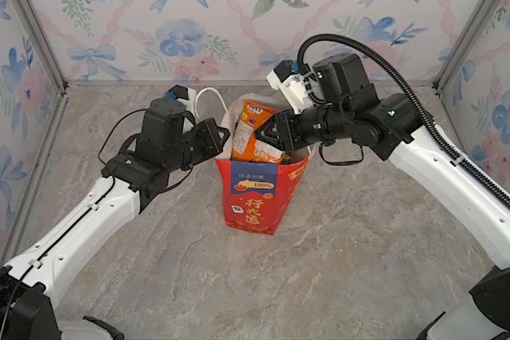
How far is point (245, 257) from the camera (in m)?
0.891
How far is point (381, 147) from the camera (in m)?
0.534
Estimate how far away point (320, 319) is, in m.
0.814
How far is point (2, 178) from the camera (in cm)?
96.3
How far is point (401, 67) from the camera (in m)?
1.234
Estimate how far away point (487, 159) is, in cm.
105.9
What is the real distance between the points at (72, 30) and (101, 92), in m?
0.196
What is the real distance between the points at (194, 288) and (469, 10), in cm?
99.6
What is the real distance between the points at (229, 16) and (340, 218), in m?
0.599
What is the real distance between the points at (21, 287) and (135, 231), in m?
0.520
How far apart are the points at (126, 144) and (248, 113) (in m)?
0.268
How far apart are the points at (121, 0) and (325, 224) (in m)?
0.768
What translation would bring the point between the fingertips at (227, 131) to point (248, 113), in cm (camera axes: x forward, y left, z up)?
-0.7, -4.3, 3.5
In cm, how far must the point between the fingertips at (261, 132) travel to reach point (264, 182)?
9.9
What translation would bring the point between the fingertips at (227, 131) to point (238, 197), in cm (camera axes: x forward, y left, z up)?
0.4, -2.2, -13.4
